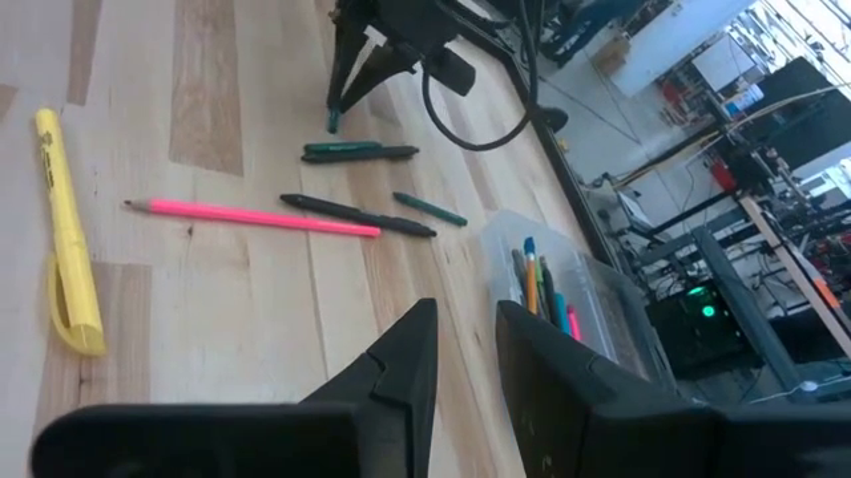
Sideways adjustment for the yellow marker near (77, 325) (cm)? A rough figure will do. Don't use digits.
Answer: Sixteen centimetres to the left
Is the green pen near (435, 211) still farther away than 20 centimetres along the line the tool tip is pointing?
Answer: Yes
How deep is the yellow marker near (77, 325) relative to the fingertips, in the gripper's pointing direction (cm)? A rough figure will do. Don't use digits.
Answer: Six centimetres
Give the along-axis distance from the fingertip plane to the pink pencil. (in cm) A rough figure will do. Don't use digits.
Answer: Fourteen centimetres
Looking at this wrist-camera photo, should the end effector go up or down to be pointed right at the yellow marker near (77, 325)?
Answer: Down
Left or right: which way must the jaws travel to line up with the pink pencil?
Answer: Left
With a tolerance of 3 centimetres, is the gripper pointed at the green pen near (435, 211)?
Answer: No
